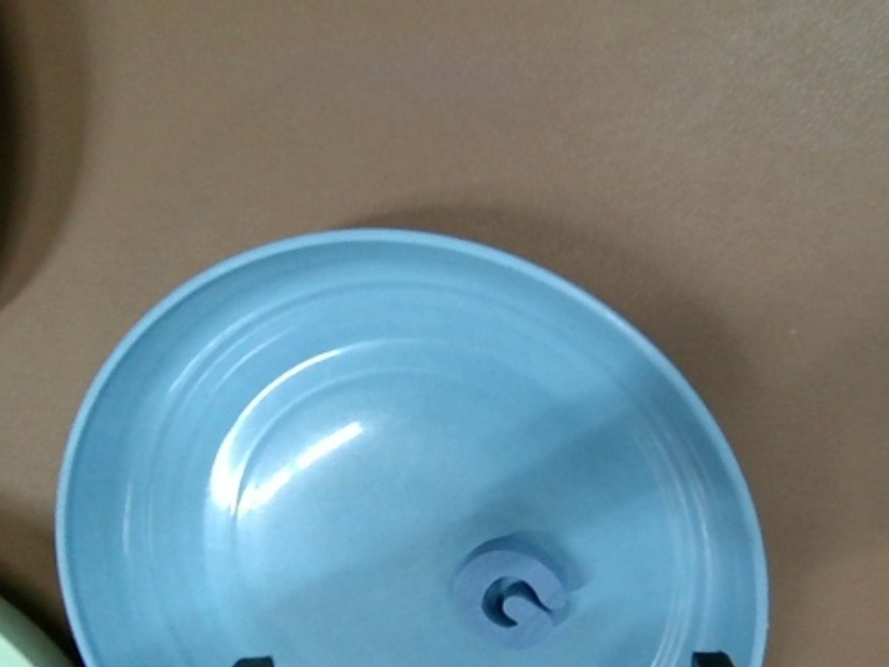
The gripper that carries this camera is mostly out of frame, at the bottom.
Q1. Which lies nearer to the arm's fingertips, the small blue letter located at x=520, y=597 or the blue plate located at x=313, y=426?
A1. the small blue letter

